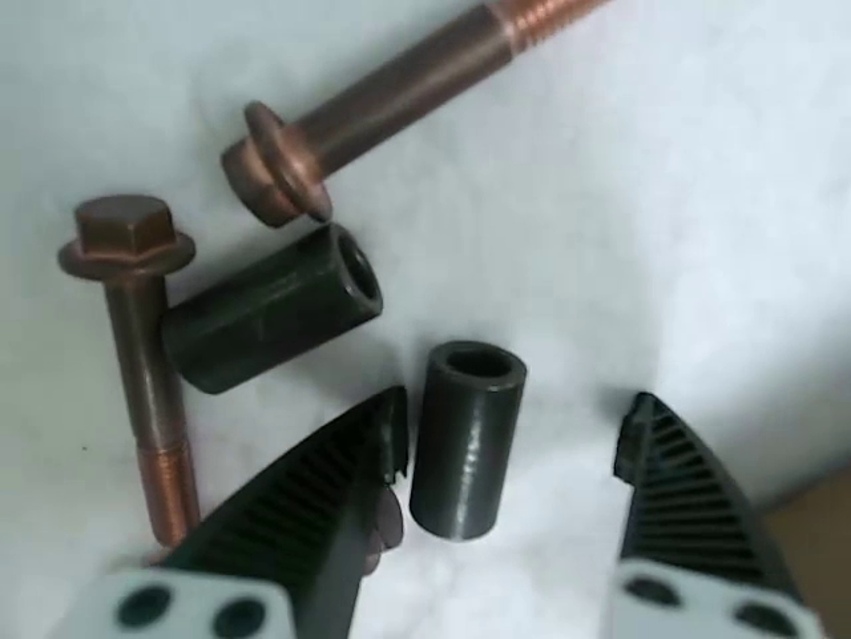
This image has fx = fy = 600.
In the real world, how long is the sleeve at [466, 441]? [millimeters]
36mm.
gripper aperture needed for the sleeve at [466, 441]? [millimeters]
17mm.
